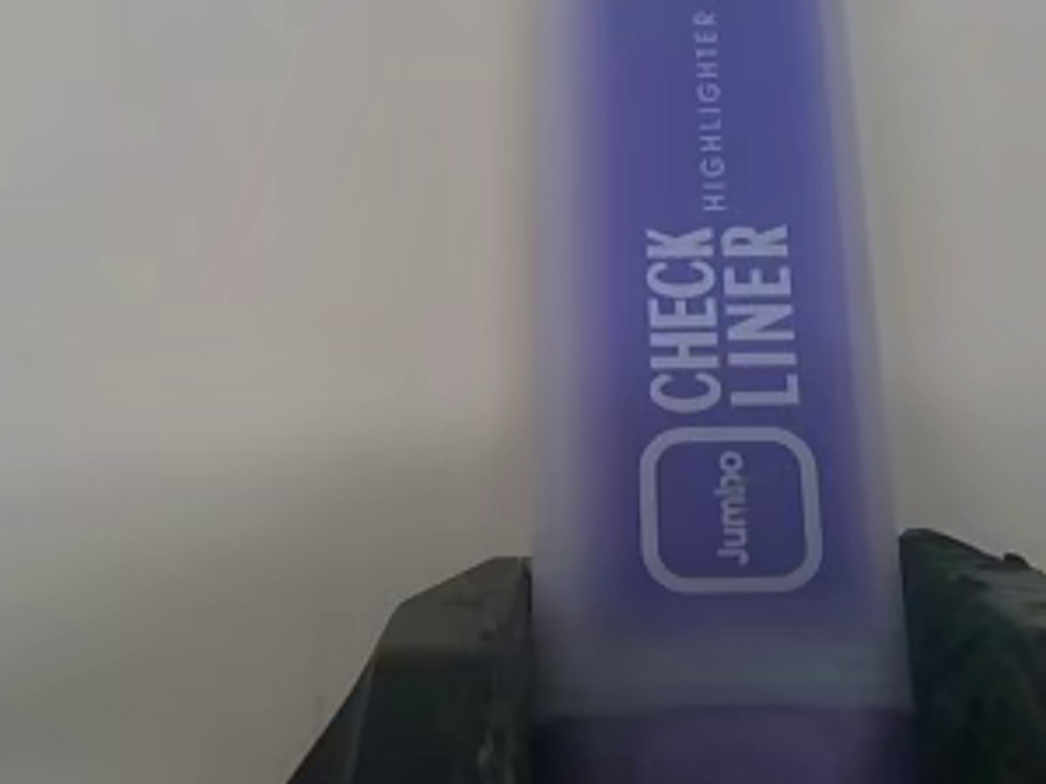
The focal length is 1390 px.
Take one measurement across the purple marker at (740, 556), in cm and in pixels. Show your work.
Physical size ~ 2.3 cm
Endpoints: (536, 556), (893, 556)
Size in the image = 893 - 536 = 357 px
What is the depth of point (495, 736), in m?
0.071
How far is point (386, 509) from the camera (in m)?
0.111
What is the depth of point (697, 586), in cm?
8.7
